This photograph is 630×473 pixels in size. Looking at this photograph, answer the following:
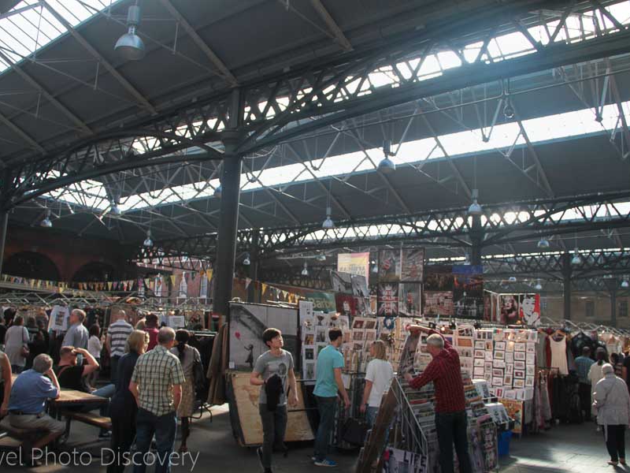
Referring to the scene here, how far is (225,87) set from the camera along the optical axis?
1347 centimetres

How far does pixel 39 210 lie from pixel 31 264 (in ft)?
16.1

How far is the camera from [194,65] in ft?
43.3

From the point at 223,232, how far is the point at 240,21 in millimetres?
4638

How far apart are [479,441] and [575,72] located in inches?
471

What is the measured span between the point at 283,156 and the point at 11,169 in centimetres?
1063

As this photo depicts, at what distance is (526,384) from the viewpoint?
1075 cm

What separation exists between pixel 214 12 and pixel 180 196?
593 inches

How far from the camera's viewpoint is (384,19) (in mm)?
10859

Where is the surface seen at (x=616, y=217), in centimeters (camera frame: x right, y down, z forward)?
(1306, -80, 2455)

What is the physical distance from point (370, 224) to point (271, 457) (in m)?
18.7

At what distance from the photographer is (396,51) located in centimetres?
1136

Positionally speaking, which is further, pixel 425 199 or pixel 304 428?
pixel 425 199

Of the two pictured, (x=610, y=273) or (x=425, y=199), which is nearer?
(x=425, y=199)

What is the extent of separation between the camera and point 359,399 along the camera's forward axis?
8914 millimetres

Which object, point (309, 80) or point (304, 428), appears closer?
point (304, 428)

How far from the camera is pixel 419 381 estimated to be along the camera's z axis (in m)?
6.19

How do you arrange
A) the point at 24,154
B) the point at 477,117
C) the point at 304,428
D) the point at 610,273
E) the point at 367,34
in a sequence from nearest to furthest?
the point at 304,428 → the point at 367,34 → the point at 477,117 → the point at 24,154 → the point at 610,273

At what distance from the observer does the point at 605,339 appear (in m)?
19.5

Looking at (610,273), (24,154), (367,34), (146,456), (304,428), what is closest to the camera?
(146,456)

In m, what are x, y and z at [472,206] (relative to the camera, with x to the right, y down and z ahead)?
(4.77, -0.92, 17.20)

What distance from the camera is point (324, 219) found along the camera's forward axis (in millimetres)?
26250

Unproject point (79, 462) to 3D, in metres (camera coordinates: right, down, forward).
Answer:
(-2.86, 2.74, 6.87)
